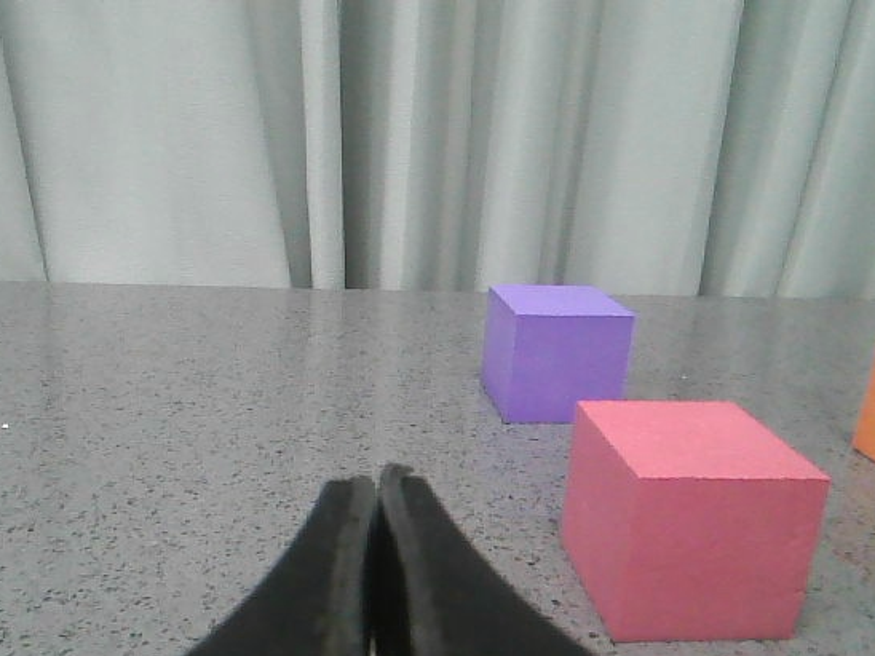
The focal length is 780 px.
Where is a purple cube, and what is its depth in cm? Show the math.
Location: (558, 339)
Edges: (484, 352), (628, 356)
Size in pixels = √((628 - 484)² + (356 - 352)²) = 144 px
True size ≈ 7.9 cm
Distance from the camera = focal length × true size / size in pixels = 780 × 7.9 / 144 = 42.8 cm
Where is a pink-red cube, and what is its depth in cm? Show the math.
Location: (688, 527)
Edges: (562, 521), (821, 521)
Size in pixels = 821 - 562 = 259 px
True size ≈ 8.7 cm
Distance from the camera = focal length × true size / size in pixels = 780 × 8.7 / 259 = 26.2 cm
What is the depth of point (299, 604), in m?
0.080
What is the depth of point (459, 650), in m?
0.071
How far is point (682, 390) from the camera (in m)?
0.464
